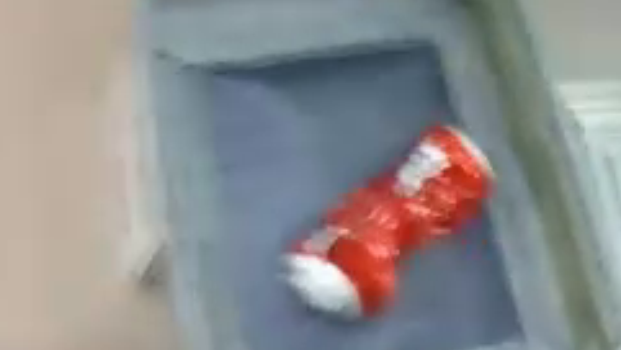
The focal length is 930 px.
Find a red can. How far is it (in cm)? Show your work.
Position in the image: (387, 217)
Edge pixels: (312, 305), (472, 145)
Size in the image = √((472 - 312)² + (305 - 145)²) = 226 px
Actual size ≈ 12.6 cm
Distance from the camera = focal length × actual size / size in the image = 930 × 12.6 / 226 = 51.8 cm
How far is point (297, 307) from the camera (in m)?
0.531
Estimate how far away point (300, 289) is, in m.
0.524
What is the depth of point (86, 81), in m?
0.556
